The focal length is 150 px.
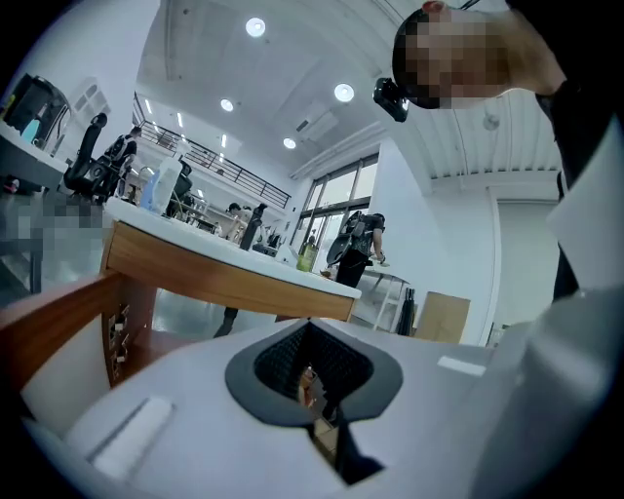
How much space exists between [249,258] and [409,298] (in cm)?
234.1

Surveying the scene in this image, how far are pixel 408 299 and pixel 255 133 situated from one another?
296.43 inches

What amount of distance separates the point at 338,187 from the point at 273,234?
3.128 m

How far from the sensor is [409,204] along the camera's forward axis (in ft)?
7.638

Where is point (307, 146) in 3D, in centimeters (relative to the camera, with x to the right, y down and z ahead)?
(3.7, -414.4, 546.1)

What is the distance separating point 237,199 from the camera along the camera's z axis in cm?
565.0

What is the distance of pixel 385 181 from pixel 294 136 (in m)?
4.349

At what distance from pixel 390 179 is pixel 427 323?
284.5 centimetres

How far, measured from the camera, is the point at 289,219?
247.10 inches

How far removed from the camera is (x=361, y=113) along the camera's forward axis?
3.395 meters

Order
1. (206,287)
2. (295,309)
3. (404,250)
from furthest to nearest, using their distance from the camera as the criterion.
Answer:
(404,250) > (295,309) > (206,287)

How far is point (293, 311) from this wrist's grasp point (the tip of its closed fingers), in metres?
0.213

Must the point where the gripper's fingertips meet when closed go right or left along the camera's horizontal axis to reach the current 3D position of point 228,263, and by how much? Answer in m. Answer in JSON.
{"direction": "left", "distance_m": 0.136}

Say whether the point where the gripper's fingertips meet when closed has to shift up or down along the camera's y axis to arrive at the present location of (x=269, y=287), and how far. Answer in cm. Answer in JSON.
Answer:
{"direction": "down", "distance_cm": 2.7}

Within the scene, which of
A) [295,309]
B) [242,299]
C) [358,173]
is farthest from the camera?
[358,173]

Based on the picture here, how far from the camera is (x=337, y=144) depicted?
4355 millimetres

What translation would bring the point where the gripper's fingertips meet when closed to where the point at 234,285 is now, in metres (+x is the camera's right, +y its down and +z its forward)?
(-0.131, 0.014, 0.121)

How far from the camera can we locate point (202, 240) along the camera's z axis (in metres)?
0.199

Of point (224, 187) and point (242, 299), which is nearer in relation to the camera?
point (242, 299)

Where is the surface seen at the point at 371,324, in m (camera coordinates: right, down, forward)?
(1.016, 1.225, 2.022)

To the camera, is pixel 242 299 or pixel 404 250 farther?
pixel 404 250

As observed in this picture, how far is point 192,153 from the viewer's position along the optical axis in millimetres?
4476

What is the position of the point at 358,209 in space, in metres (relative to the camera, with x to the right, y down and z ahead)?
(1.385, -0.988, 3.765)

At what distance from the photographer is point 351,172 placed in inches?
179.49

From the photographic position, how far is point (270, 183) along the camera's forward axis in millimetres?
6406

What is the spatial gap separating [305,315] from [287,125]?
6550 mm
